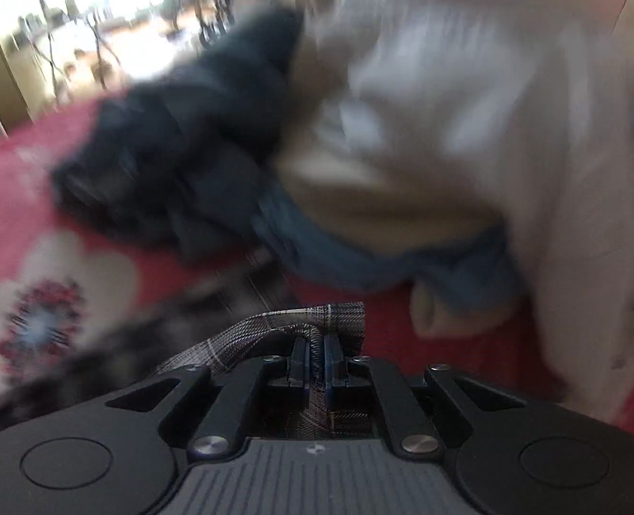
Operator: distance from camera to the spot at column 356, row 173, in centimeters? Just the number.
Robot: 22
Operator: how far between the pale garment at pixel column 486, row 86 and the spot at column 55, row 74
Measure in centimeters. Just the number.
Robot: 239
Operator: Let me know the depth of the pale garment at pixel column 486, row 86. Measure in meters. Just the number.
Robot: 0.14
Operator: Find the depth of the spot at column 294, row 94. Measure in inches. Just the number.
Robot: 12
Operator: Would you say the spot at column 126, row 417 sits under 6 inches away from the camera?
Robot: yes
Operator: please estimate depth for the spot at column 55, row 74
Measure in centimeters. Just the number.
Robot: 151
